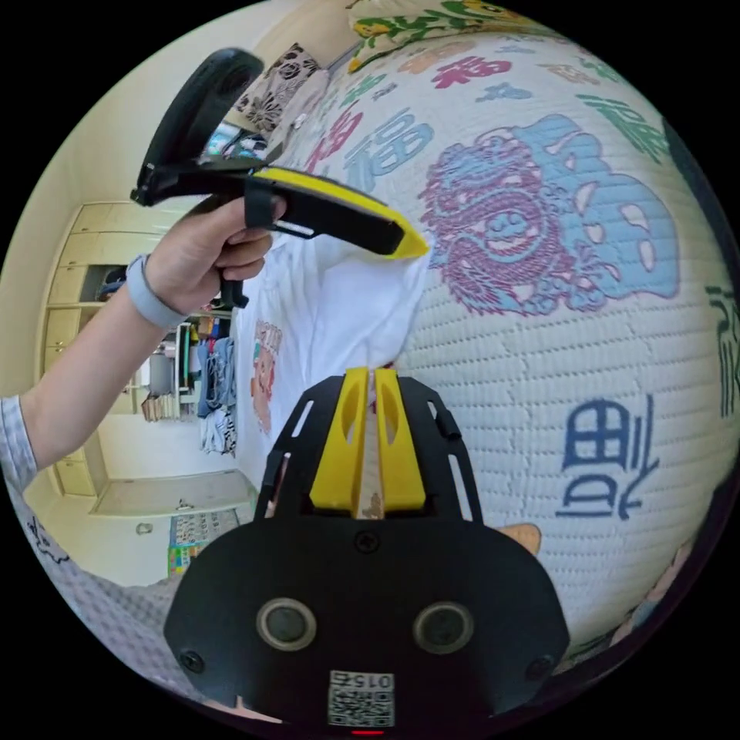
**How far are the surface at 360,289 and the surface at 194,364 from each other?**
2.604 metres.

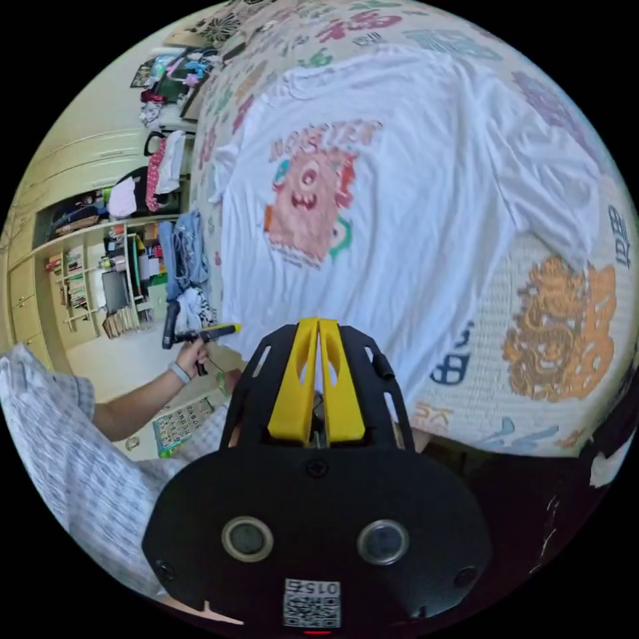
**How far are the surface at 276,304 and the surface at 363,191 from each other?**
0.224 metres.

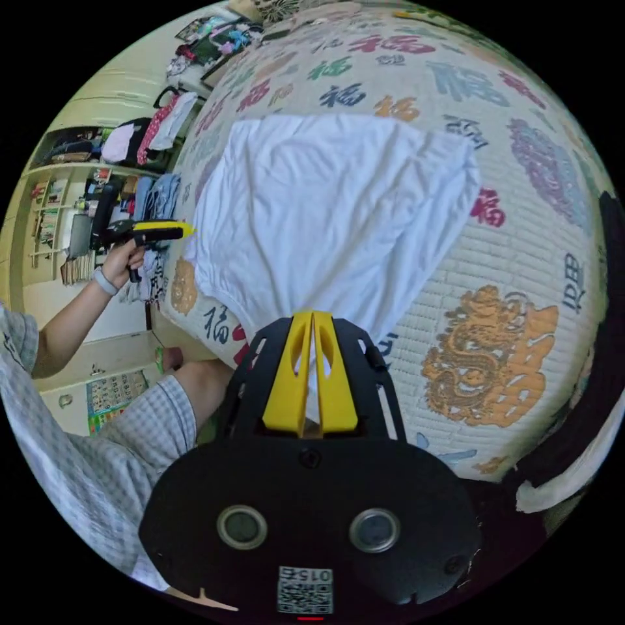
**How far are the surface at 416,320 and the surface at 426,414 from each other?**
0.109 metres.

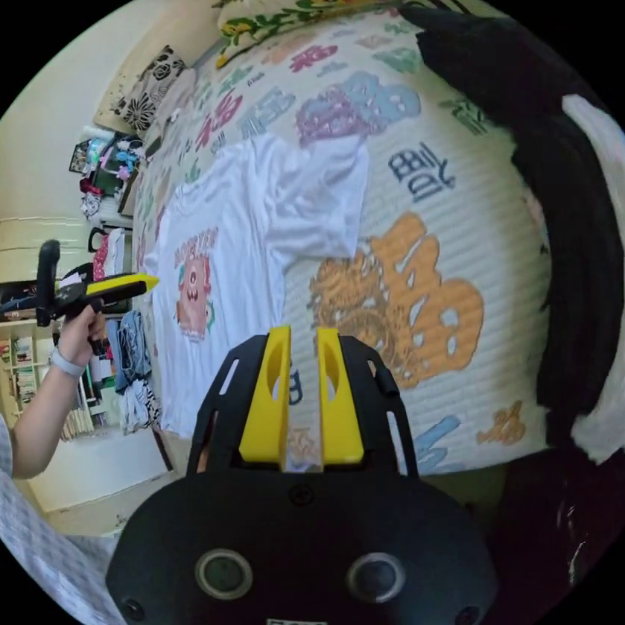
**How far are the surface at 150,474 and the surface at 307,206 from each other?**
3.277 metres.

